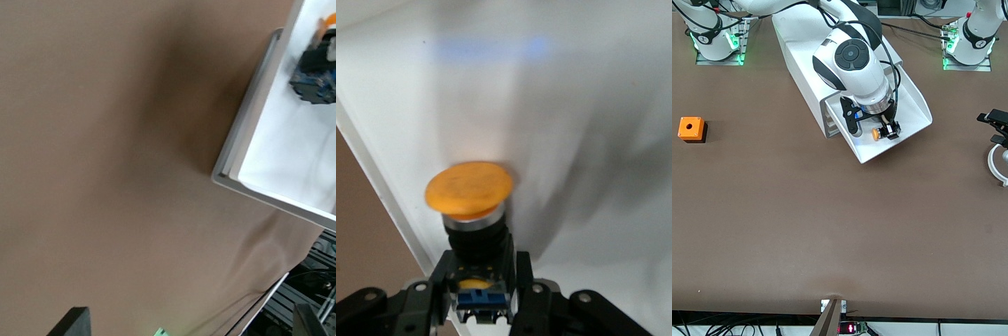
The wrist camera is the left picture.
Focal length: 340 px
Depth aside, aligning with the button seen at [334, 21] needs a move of 12.3 centimetres right and 20.1 centimetres up.
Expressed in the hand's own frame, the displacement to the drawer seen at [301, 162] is 10.5 centimetres right, 6.5 centimetres up and 22.0 centimetres forward.
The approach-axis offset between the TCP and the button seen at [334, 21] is 17.9 centimetres.
